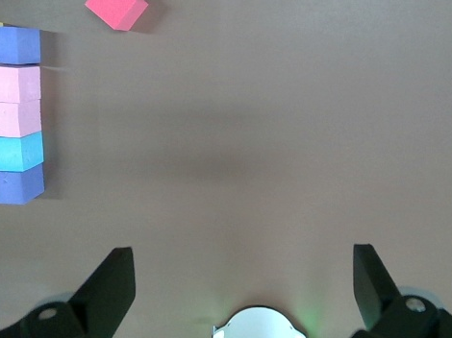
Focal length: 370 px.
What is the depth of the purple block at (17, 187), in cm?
68.0
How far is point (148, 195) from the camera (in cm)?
70.8
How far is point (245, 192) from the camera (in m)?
0.703
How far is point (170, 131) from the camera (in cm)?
68.3
